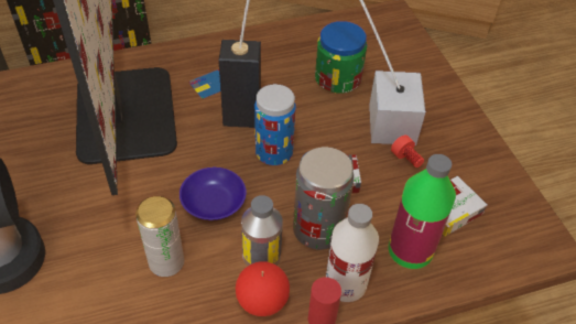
In this image, the depth of the jar at (322, 195) is roughly 87.9 cm.
In this photo, of pixel (112, 158) and pixel (116, 63), the more distant one is pixel (116, 63).
The distance from the camera to the bottle at (261, 231) is 88.2 cm.
